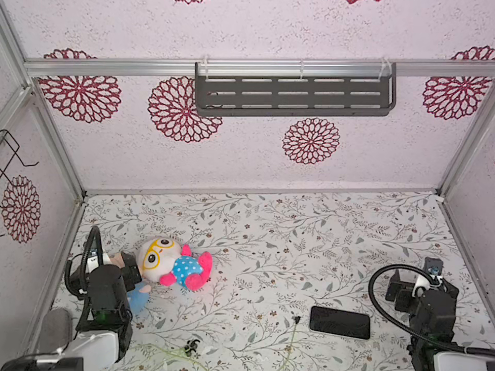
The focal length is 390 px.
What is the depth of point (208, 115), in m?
1.081
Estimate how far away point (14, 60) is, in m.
0.907
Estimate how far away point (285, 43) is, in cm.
92.0
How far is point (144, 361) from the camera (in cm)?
88.8
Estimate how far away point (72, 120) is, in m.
1.069
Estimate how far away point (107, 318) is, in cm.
70.9
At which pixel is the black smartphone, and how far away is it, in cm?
(320, 317), 97.9 cm
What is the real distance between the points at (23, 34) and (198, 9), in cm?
41.6
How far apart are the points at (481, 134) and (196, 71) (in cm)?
80.5
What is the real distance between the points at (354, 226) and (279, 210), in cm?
23.3
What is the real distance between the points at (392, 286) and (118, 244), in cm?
73.7
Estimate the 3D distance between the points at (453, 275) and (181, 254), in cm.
73.3
